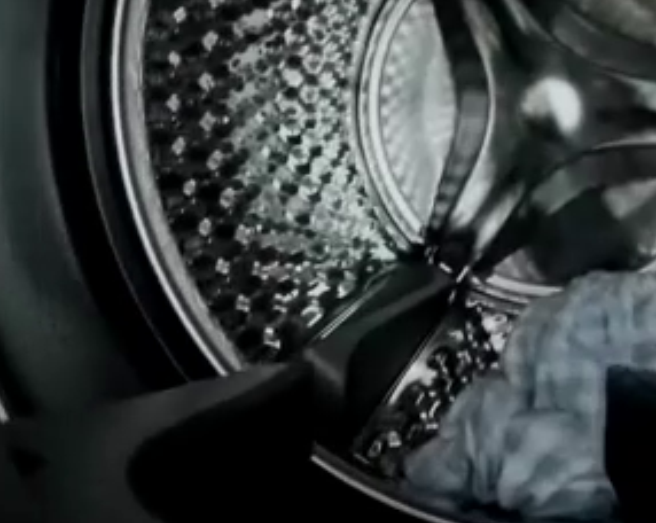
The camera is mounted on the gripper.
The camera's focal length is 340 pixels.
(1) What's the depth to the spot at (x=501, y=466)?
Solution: It's about 14.5 cm away.
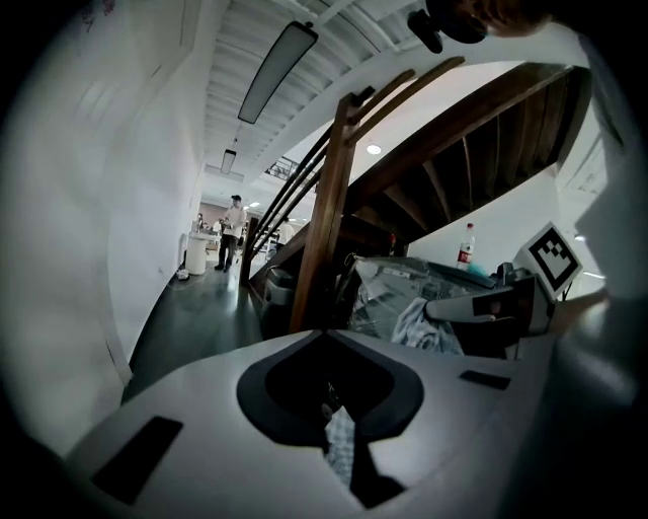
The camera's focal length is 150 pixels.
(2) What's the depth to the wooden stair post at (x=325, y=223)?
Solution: It's about 95.1 cm away.
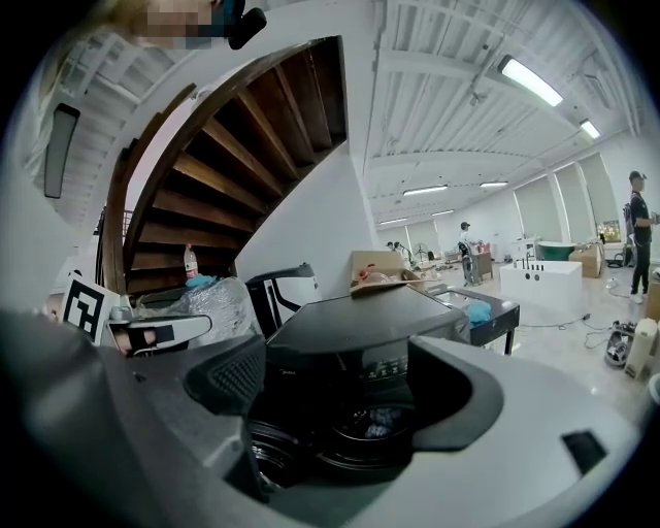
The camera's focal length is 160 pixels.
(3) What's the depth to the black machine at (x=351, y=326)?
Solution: It's about 45.3 cm away.
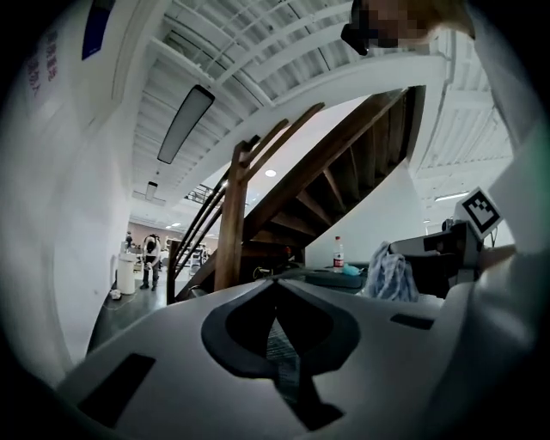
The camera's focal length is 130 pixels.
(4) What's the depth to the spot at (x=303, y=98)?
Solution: It's about 79.7 cm away.
